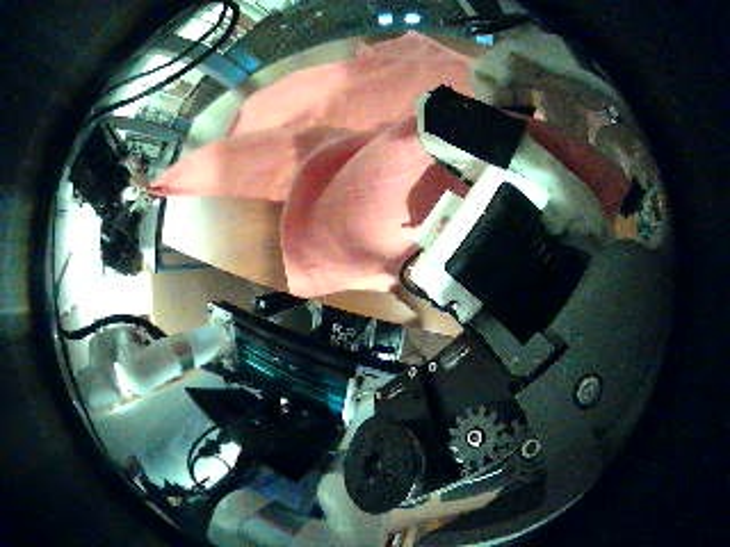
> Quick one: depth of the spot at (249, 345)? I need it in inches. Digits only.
14.2
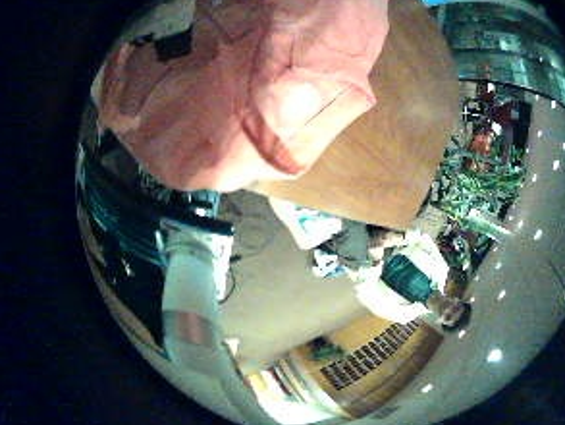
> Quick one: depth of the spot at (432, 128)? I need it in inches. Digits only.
7.0
